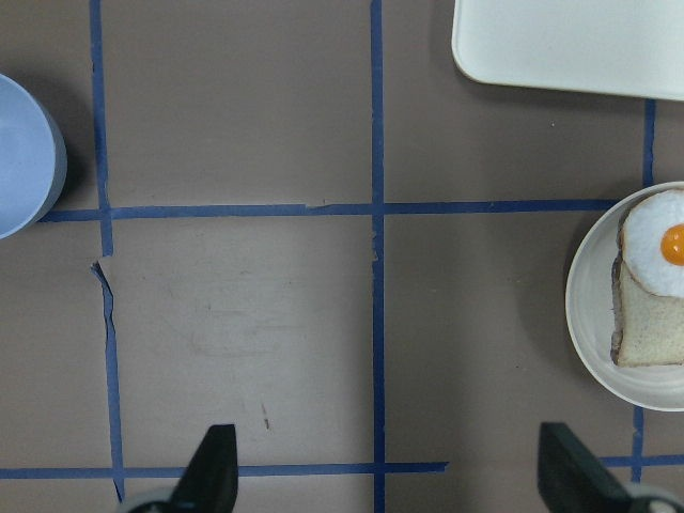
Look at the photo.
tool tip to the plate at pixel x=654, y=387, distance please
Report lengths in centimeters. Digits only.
39.6
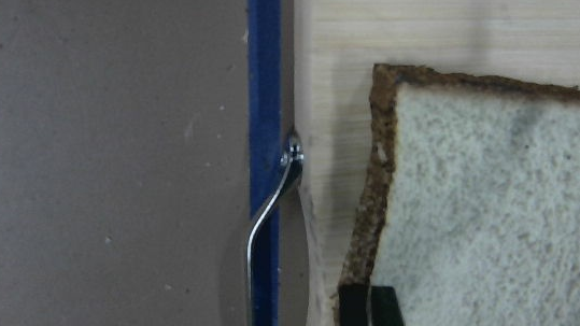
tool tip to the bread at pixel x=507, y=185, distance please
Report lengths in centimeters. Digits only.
6.1
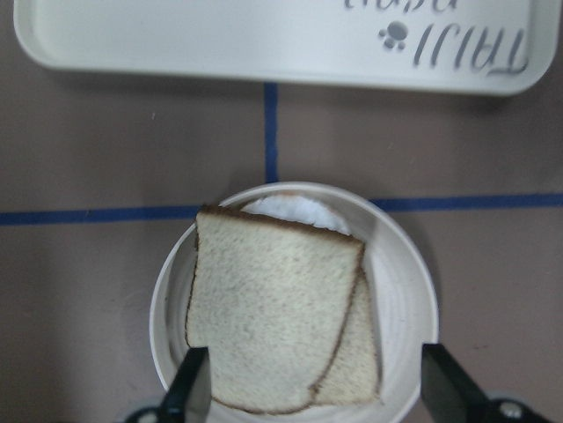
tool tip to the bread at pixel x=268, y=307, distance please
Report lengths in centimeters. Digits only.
10.5
